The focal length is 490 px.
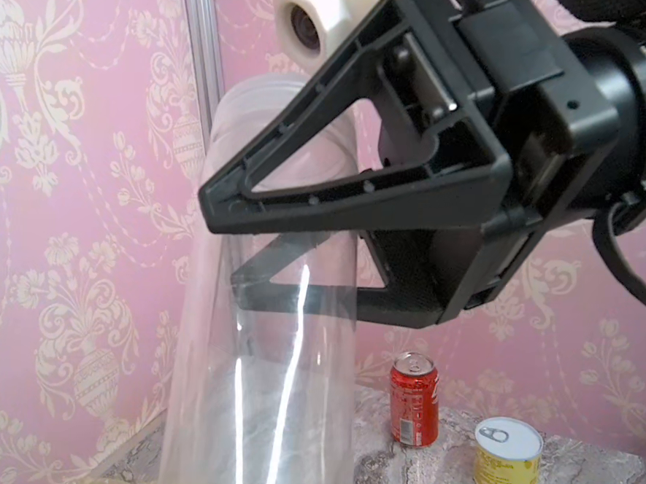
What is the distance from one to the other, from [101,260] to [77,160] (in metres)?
0.133

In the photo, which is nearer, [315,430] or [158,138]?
[315,430]

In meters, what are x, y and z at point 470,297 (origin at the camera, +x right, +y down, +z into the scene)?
(0.058, 0.022, 0.204)

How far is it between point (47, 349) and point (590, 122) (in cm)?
67.4

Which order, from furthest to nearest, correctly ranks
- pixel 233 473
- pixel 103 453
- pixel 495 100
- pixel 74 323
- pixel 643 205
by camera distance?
pixel 103 453, pixel 74 323, pixel 643 205, pixel 495 100, pixel 233 473

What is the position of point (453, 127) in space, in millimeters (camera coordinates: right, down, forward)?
(32, -26, 134)

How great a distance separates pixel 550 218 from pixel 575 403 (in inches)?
26.87

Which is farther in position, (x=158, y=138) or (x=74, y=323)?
(x=158, y=138)

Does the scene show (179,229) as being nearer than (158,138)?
No

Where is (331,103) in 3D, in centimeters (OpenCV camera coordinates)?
(0.2, -3.8, 15.5)

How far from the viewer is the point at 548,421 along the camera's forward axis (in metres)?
0.754

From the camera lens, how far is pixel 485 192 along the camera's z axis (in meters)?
0.133

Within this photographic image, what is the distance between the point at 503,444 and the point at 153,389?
0.542 meters

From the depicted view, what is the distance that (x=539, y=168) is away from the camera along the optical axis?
144 mm

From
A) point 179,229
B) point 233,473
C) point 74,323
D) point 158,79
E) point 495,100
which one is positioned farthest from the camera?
point 179,229

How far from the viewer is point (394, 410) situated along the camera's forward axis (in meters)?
0.673

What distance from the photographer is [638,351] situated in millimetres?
676

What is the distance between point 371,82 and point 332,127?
0.017 meters

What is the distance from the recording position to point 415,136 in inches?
5.71

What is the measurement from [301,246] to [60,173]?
1.954ft

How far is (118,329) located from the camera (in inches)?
28.46

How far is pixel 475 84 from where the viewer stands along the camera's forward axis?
13.7 cm

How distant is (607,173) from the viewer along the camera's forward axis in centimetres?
16.6
